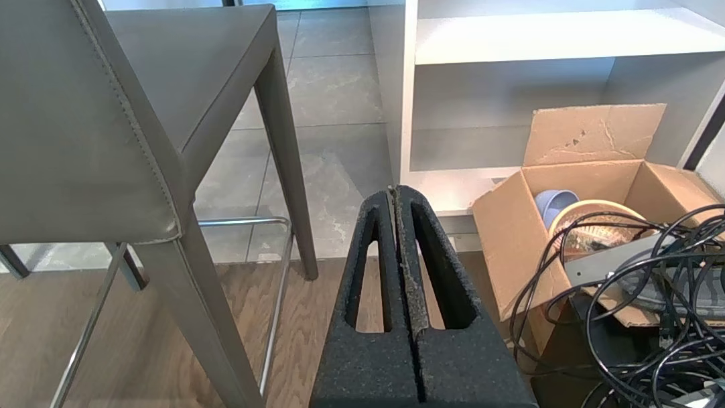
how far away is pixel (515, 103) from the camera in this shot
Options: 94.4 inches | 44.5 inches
44.5 inches
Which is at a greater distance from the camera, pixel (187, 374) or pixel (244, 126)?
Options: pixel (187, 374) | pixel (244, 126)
pixel (244, 126)
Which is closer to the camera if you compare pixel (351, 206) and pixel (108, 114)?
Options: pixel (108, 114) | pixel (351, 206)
pixel (108, 114)
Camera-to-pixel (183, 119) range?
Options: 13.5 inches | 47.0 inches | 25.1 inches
13.5 inches
